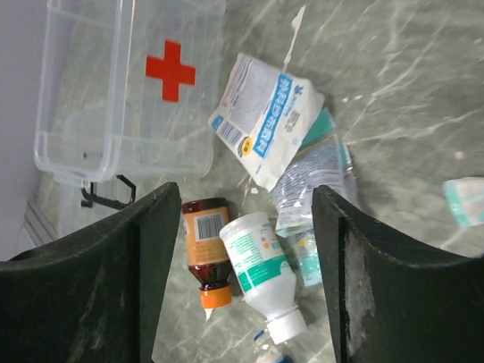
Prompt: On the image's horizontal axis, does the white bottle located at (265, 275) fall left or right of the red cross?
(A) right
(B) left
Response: A

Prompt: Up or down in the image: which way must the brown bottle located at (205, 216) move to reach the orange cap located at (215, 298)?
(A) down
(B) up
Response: A

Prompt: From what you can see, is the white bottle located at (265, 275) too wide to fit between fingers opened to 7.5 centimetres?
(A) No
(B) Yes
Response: A

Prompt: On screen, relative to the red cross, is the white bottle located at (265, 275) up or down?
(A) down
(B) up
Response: A

